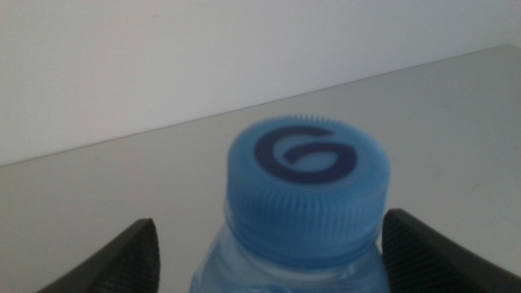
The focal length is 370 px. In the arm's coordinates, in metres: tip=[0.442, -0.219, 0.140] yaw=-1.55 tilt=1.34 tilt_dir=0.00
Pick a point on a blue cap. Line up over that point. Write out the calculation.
Blue cap: at (308, 183)
Spot straight below the gripper: below the image
Gap right in the image: about 0.046 m
Gap up in the image: about 0.163 m
Image right, in the arm's axes = (cos(yaw), sin(yaw)) = (cos(-1.55), sin(-1.55)) = (0.021, -1.000)
Image up, in the arm's axes = (-sin(yaw), cos(yaw)) = (1.000, 0.021)
Move = gap right * image right + gap up * image up = 0.046 * (0.021, -1.000) + 0.163 * (1.000, 0.021) = (0.164, -0.043) m
Target = tip + move = (0.442, -0.219) + (0.164, -0.043) = (0.606, -0.262) m
Length of the move = sqrt(0.164^2 + (-0.043)^2) = 0.170 m
Lined up to begin with (within 0.02 m)? 0.170 >= 0.02, so no
